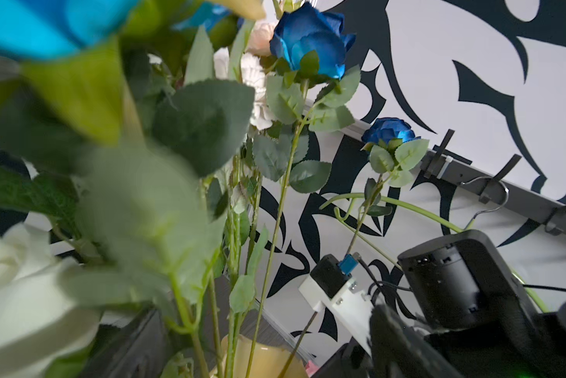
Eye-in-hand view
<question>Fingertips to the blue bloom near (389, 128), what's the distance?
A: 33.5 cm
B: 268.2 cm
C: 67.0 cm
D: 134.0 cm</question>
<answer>A: 33.5 cm</answer>
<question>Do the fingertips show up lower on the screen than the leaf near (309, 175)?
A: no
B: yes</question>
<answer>B: yes</answer>
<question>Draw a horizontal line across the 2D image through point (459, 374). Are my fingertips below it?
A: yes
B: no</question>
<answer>B: no</answer>
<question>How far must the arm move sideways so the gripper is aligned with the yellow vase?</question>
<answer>Right: 1.1 cm</answer>
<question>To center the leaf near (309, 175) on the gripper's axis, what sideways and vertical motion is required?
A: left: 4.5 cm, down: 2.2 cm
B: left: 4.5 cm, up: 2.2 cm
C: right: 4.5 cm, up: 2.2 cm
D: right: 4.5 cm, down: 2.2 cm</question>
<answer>D: right: 4.5 cm, down: 2.2 cm</answer>
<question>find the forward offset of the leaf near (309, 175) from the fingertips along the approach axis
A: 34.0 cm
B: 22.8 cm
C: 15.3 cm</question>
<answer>C: 15.3 cm</answer>
